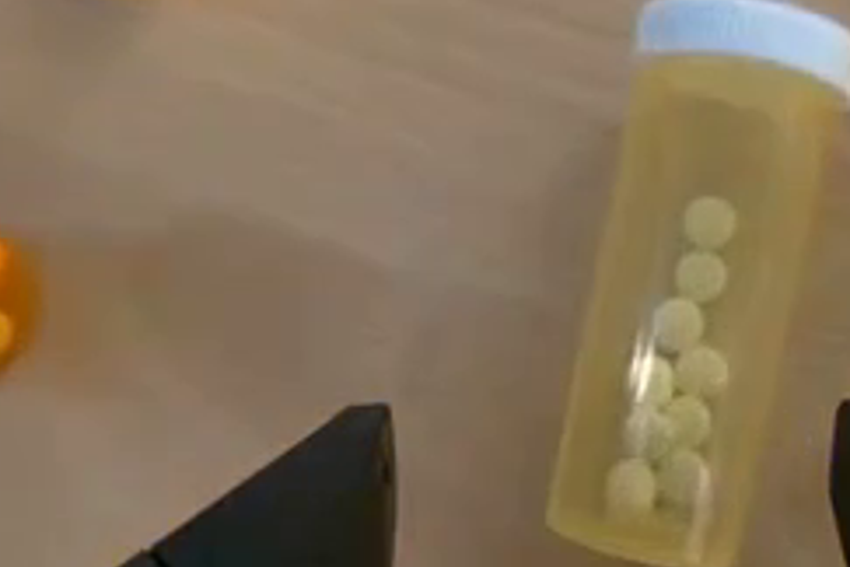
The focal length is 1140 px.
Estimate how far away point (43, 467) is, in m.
0.154
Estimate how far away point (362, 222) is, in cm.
15.5
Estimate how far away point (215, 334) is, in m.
0.154
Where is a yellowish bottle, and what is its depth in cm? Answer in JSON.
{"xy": [750, 64], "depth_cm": 12.7}
